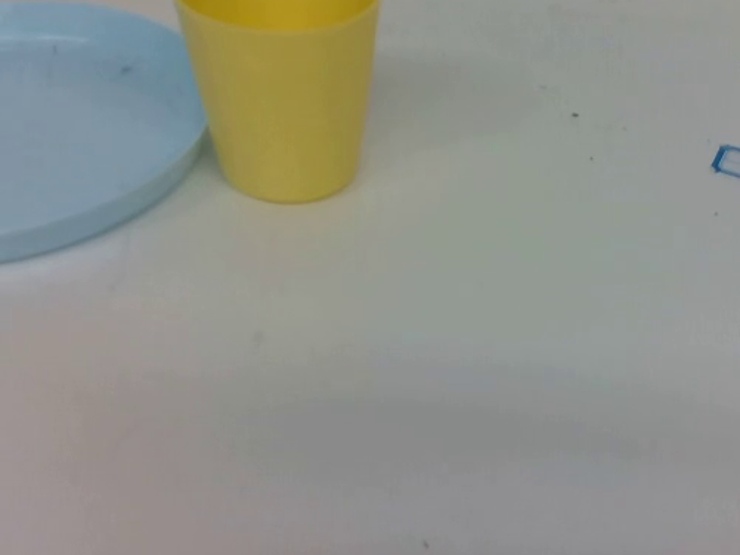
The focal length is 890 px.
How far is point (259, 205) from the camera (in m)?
0.37
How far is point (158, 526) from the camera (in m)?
0.27
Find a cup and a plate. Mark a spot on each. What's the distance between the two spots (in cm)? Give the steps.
Cup: pixel (278, 71), depth ≈ 32.5 cm
Plate: pixel (81, 133), depth ≈ 40.1 cm
Gap across the image ≈ 10.3 cm
Depth gap = 40.1 - 32.5 = 7.6 cm
Total distance = √(gap across the image² + depth gap²) = √(10.3² + 7.6²) = 12.8 cm
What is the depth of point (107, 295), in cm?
33.0
